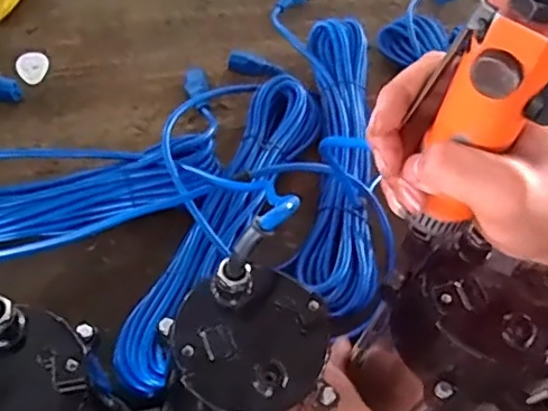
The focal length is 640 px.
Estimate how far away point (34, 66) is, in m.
0.728
